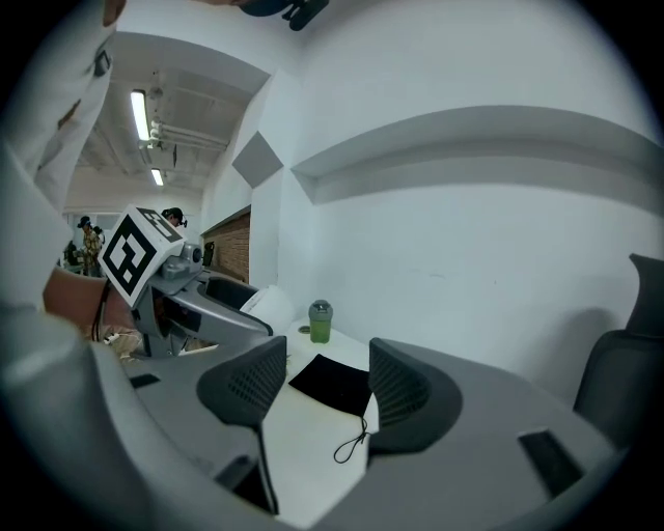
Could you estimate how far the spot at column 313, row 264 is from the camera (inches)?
31.1 inches.

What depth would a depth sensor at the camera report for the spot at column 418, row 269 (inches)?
18.5 inches.

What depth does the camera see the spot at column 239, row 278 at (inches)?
61.7 inches.

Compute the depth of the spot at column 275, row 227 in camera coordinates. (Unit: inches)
27.0 inches.

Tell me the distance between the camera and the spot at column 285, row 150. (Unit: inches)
24.7 inches.

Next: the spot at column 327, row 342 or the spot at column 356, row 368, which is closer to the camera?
The spot at column 356, row 368.

